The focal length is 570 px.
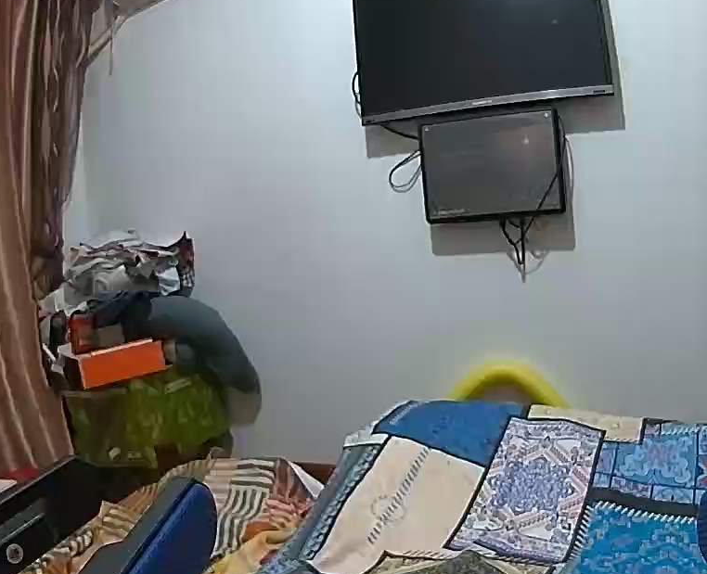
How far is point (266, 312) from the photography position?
77.51 inches

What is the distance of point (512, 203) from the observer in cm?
149.9

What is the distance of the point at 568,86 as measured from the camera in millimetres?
1396

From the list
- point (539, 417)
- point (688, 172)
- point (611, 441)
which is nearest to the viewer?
point (611, 441)

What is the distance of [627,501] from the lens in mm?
726

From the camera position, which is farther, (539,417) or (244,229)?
(244,229)

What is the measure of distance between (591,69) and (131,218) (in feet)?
5.818

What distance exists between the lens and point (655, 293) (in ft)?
4.660

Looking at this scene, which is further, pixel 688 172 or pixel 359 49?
pixel 359 49

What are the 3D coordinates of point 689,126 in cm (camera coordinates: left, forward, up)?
(-89.2, 132.2, 45.7)

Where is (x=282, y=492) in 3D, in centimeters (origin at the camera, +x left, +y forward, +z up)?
(16.7, 120.3, -44.7)

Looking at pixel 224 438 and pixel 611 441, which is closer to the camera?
pixel 611 441

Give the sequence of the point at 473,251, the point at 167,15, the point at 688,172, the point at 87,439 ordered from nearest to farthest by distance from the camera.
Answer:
1. the point at 688,172
2. the point at 473,251
3. the point at 87,439
4. the point at 167,15

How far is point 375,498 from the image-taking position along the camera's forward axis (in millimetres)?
817

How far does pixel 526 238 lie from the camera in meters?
1.565

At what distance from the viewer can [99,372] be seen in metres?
1.639

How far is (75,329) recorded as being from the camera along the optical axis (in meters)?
1.785

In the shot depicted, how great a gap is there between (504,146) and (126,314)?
4.121 feet

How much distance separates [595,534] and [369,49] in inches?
56.86

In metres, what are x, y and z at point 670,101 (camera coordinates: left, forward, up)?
(-0.842, 1.338, 0.528)

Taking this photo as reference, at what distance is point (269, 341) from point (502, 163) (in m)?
0.991

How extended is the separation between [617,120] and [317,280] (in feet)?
3.433

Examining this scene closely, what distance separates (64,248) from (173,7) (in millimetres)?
1072
